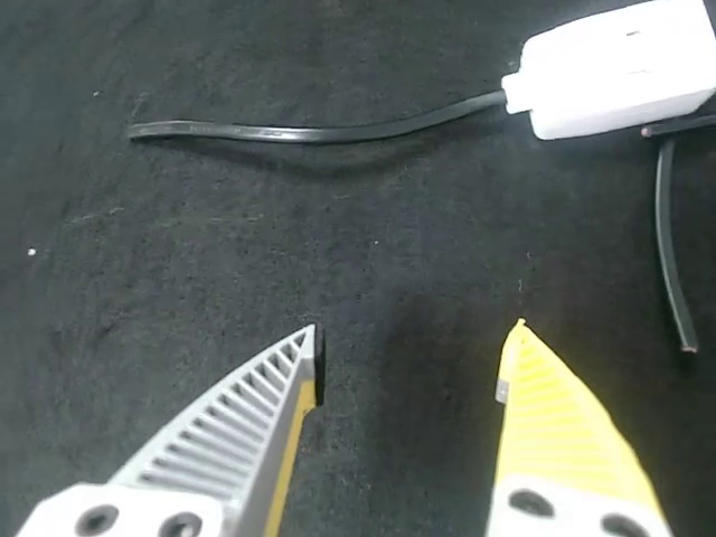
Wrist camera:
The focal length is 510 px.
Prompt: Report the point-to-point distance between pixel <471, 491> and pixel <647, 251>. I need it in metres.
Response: 0.090 m.

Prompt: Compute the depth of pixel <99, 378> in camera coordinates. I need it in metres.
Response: 0.165 m.

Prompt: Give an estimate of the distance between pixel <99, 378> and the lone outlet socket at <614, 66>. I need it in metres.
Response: 0.183 m.

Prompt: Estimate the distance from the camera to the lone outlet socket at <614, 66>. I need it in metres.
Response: 0.146 m.

